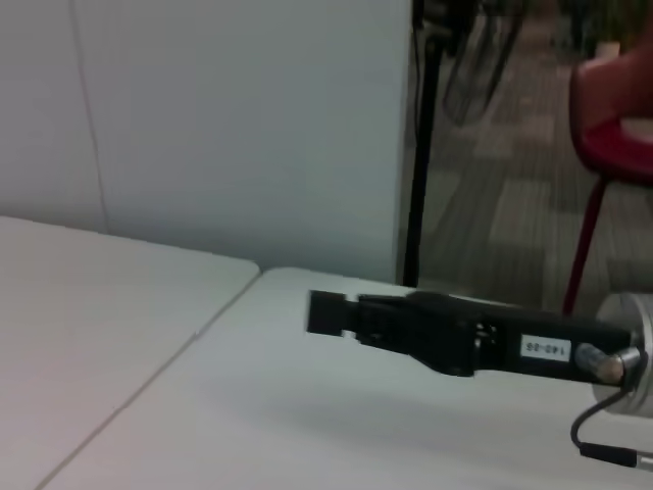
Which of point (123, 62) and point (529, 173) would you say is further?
point (529, 173)

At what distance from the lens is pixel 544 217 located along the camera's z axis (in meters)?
2.729

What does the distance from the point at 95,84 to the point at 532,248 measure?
80.04 inches

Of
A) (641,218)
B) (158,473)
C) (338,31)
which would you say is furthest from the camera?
(641,218)

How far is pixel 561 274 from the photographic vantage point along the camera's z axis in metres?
2.264

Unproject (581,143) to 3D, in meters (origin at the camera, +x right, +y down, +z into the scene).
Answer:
(0.534, -0.214, 1.282)

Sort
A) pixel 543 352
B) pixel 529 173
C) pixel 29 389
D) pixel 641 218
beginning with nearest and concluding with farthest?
pixel 543 352 → pixel 29 389 → pixel 641 218 → pixel 529 173

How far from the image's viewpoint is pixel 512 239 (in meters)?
2.529

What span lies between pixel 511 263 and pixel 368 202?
1.744 meters

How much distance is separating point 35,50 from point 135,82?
132mm

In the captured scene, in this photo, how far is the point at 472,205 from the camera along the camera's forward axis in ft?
9.400

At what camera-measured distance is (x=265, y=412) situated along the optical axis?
19.22 inches

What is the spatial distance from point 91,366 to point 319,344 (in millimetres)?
200

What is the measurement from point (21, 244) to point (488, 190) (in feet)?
8.466

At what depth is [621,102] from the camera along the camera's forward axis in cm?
135.6

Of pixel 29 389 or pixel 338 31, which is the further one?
pixel 338 31

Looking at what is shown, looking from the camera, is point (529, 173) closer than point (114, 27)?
No

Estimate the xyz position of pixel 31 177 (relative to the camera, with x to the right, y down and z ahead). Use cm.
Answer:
(-38.4, -9.5, 83.5)

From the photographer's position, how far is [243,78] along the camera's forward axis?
697 mm

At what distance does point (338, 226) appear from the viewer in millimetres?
742

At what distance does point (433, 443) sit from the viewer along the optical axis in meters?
0.460

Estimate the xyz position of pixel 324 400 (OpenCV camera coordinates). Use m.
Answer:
(0.004, 0.123, 0.503)

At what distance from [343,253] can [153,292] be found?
0.228m
